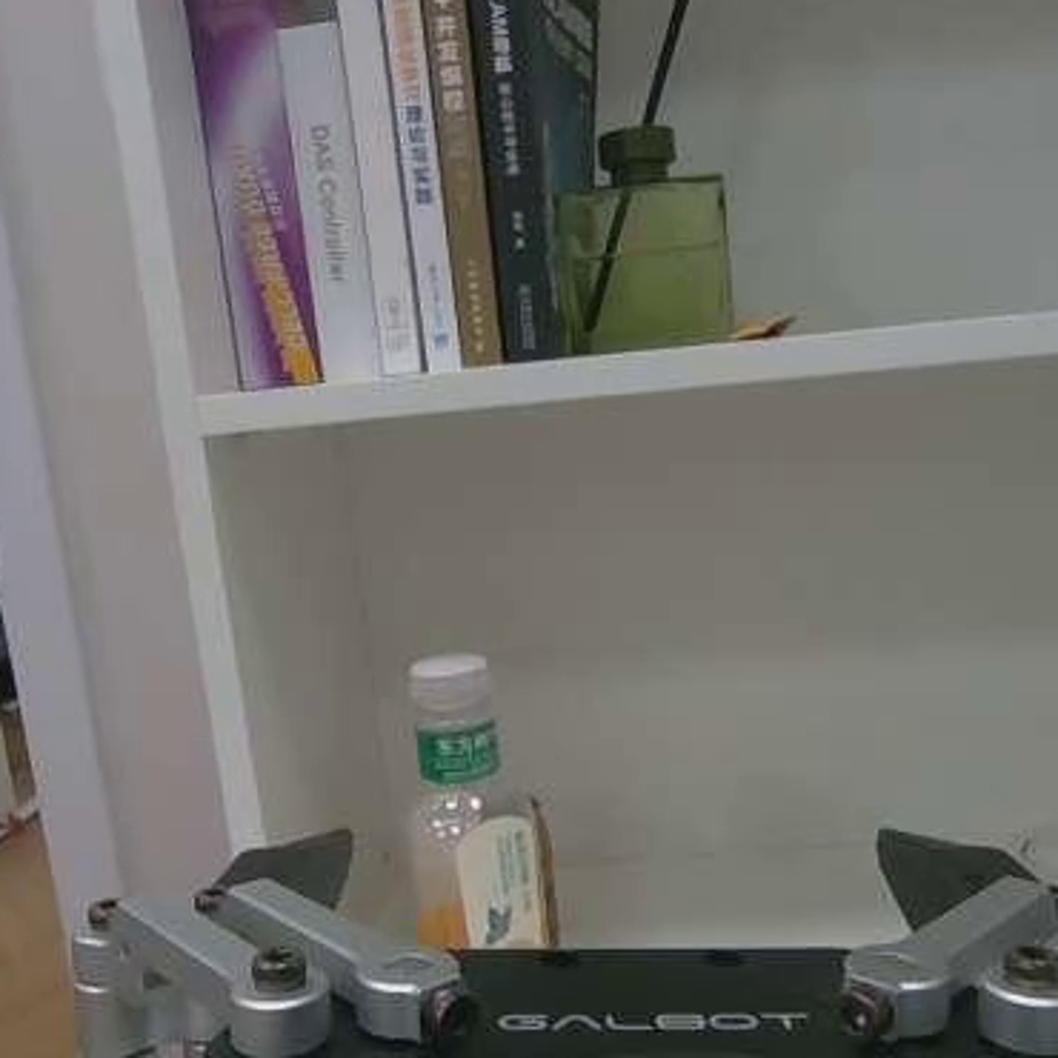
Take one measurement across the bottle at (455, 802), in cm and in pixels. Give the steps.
Physical size ≈ 5.9 cm
Endpoints: (414, 806), (528, 797)
Apparent size = √((528 - 414)² + (806 - 797)²) = 114 px
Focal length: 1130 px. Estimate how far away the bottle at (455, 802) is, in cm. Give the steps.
Distance = focal length × physical size / apparent size = 1130 × 5.9 / 114 = 58.5 cm
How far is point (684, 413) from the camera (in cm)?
73.3
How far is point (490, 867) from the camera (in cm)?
55.6
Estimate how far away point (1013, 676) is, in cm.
75.4
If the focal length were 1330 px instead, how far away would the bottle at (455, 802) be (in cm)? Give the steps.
Distance = focal length × physical size / apparent size = 1330 × 5.9 / 114 = 68.8 cm
